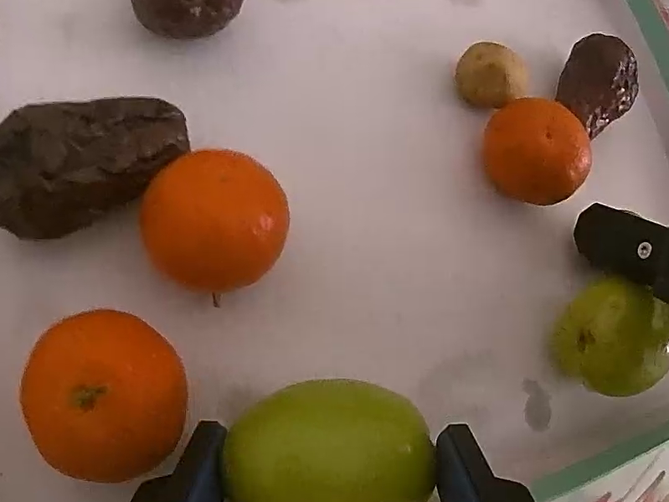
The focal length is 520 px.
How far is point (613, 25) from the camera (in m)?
0.21
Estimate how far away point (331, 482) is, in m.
0.10
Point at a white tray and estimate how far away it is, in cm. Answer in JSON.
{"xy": [423, 285], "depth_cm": 15.2}
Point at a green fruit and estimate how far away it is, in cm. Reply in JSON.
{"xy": [325, 463], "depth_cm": 10.0}
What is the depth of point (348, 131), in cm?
15.5
